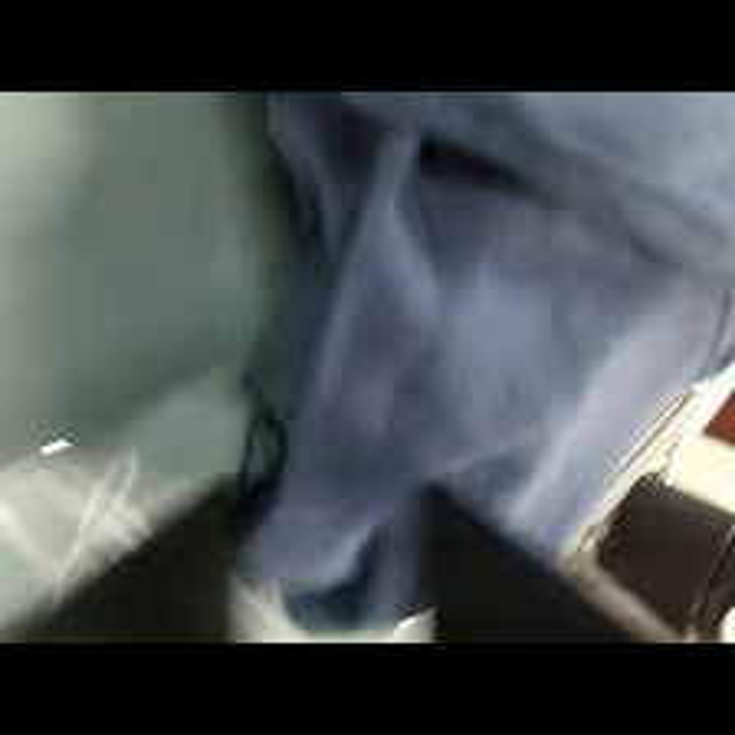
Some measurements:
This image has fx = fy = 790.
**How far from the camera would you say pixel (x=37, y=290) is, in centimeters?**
Around 14.4 cm

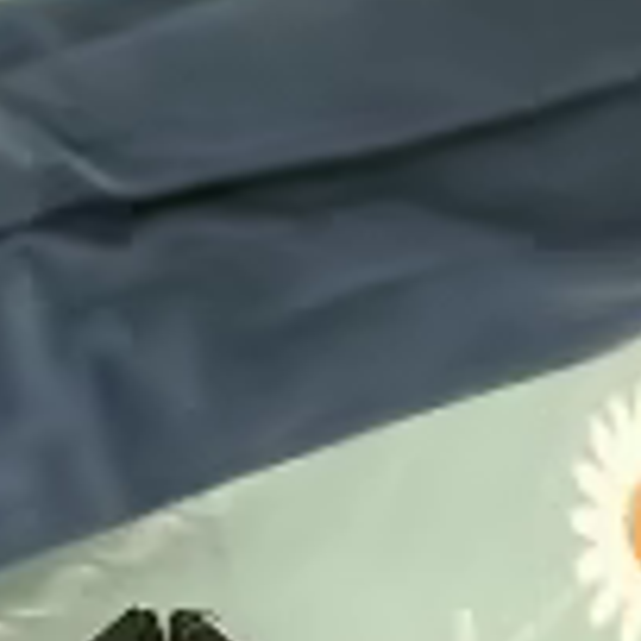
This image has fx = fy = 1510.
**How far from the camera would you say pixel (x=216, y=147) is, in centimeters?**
Around 45.4 cm

